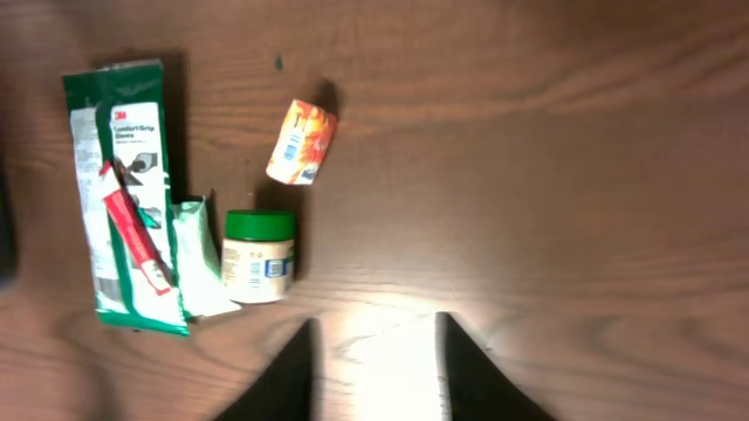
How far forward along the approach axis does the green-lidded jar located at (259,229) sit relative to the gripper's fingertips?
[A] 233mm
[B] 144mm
[A]

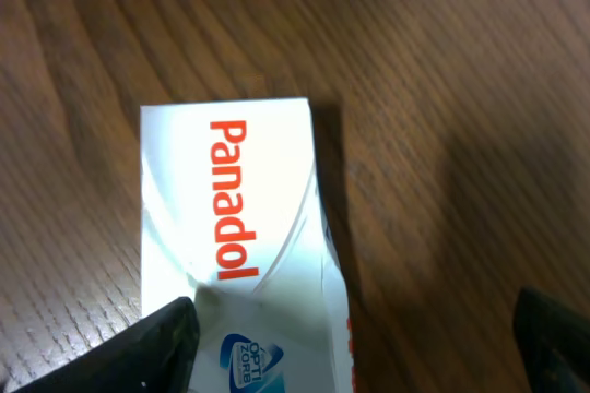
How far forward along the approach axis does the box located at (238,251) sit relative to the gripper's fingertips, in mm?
13mm

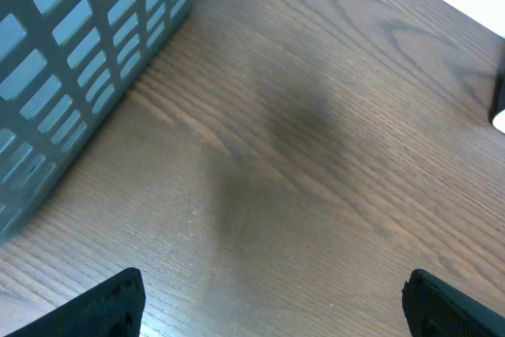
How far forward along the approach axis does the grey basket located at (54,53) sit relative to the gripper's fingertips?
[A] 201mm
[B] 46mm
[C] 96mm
[C]

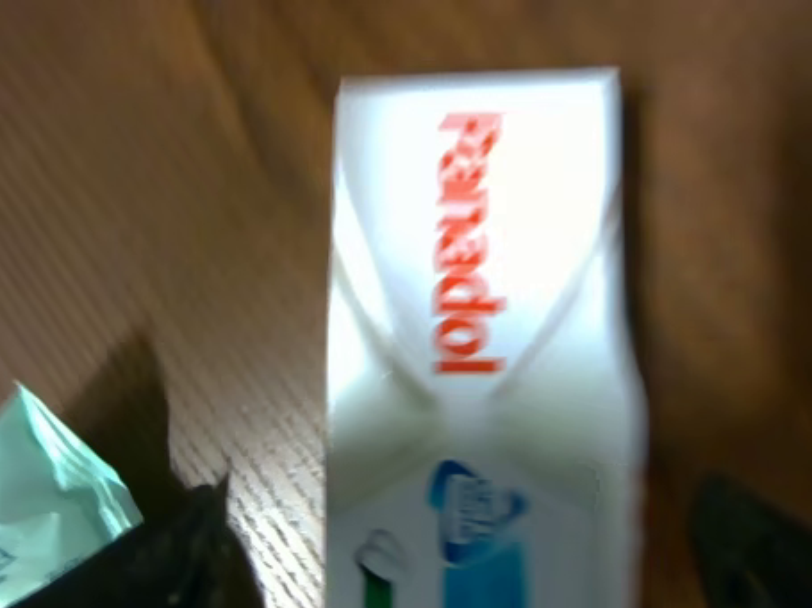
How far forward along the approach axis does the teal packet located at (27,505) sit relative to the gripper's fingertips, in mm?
14mm

